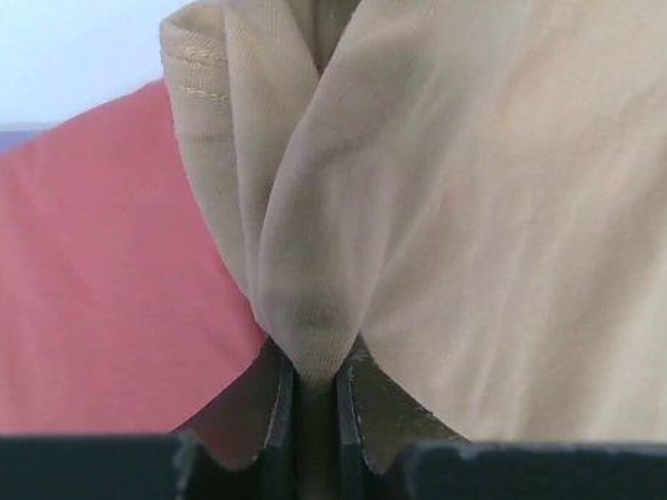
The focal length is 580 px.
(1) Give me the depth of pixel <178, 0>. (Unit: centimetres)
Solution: 32 centimetres
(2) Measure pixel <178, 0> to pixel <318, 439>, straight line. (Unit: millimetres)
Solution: 288 millimetres
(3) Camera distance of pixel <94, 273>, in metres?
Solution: 0.28 metres
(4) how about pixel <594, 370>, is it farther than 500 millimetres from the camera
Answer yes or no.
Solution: no
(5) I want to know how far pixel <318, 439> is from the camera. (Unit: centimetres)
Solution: 11 centimetres
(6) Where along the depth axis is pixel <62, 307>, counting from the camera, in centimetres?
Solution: 29 centimetres
